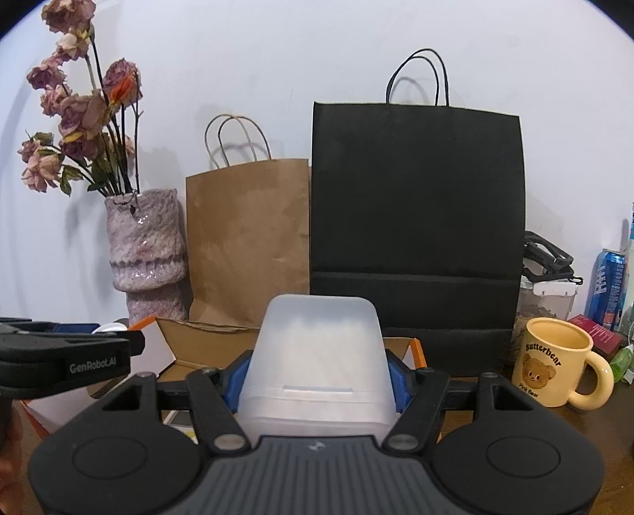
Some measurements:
Relative to the camera, the spot at (514,132) sits at a depth of 24.8 centimeters.
Along the camera's viewing axis, the spot at (400,116) is 27.9 centimeters out.
Going straight from the spot at (123,251) to the spot at (255,267) covers 20.1 centimeters.
The camera is separated from the spot at (123,251) by 35.7 centimeters.
